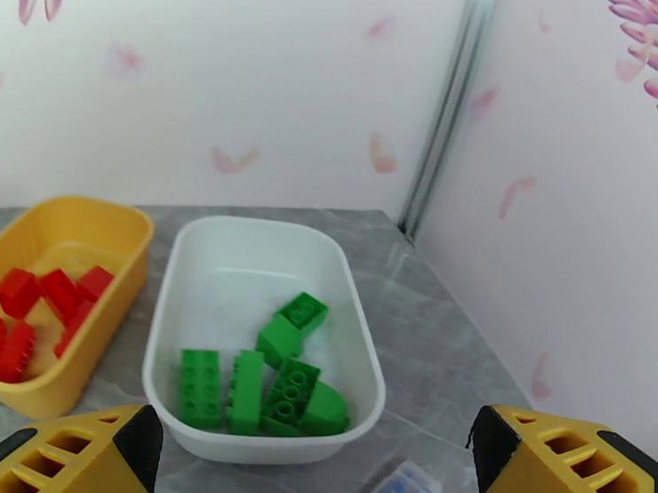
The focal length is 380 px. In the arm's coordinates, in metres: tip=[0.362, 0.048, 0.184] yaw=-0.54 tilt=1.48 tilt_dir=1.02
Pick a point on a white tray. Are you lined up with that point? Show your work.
White tray: pixel (234, 270)
Where the gripper would land if it went straight down: below the picture
Error right in the picture ≈ -0.060 m
Error up in the picture ≈ 0.274 m
Picture right, in the arm's axes = (cos(yaw), sin(yaw)) = (cos(-0.54), sin(-0.54)) = (0.858, -0.514)
Picture up, in the arm's axes = (-sin(yaw), cos(yaw)) = (0.514, 0.858)
Move = error right × picture right + error up × picture up = -0.060 × (0.858, -0.514) + 0.274 × (0.514, 0.858) = (0.089, 0.266) m
Goal = tip + move = (0.362, 0.048) + (0.089, 0.266) = (0.451, 0.314) m
Distance to move = √(0.089² + 0.266²) = 0.280 m
Lined up (within 0.02 m)? 0.280 ≥ 0.02, so no
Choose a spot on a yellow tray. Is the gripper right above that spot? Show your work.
Yellow tray: pixel (72, 235)
Where the gripper would land if it went straight down: below the picture
Error right in the picture ≈ -0.259 m
Error up in the picture ≈ 0.263 m
Picture right, in the arm's axes = (cos(yaw), sin(yaw)) = (cos(-0.54), sin(-0.54)) = (0.858, -0.514)
Picture up, in the arm's axes = (-sin(yaw), cos(yaw)) = (0.514, 0.858)
Move = error right × picture right + error up × picture up = -0.259 × (0.858, -0.514) + 0.263 × (0.514, 0.858) = (-0.087, 0.359) m
Goal = tip + move = (0.362, 0.048) + (-0.087, 0.359) = (0.275, 0.407) m
Distance to move = √((-0.087)² + 0.359²) = 0.369 m
Lined up (within 0.02 m)? 0.369 ≥ 0.02, so no
